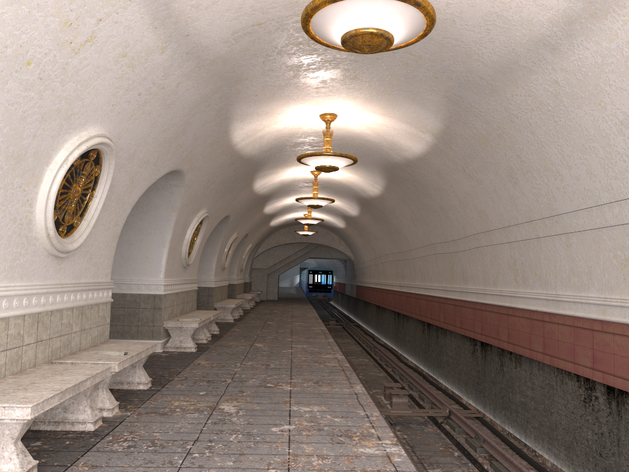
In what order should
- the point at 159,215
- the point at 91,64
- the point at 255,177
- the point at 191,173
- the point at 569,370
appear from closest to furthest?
1. the point at 91,64
2. the point at 569,370
3. the point at 191,173
4. the point at 159,215
5. the point at 255,177

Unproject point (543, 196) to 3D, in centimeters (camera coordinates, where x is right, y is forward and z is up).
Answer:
(285, 679, 49)

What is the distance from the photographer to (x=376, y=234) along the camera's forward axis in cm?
1880

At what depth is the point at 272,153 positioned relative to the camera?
1102 centimetres

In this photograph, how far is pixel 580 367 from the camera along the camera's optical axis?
20.8ft

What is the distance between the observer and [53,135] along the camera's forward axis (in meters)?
4.34

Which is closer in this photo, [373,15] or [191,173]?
[373,15]

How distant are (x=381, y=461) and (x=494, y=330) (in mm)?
5627

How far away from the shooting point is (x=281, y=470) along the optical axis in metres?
3.79

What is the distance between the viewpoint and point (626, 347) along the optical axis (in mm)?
5475

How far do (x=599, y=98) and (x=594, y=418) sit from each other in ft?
11.8

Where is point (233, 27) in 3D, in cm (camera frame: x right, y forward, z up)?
(-79, 526, 201)

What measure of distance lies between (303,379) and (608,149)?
14.6 feet

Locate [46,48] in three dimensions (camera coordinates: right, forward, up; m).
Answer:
(-1.80, 3.66, 1.26)

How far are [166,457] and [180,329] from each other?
5.55 metres

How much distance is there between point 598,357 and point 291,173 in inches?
358

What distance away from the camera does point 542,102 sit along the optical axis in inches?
222

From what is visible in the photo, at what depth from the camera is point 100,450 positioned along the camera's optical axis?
411 cm

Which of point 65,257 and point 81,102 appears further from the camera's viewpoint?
point 65,257

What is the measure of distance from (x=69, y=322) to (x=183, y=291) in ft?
18.2

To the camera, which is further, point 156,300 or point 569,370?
point 156,300

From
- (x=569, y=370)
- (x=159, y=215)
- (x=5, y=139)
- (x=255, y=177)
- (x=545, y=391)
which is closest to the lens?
(x=5, y=139)

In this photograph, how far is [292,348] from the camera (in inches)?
399
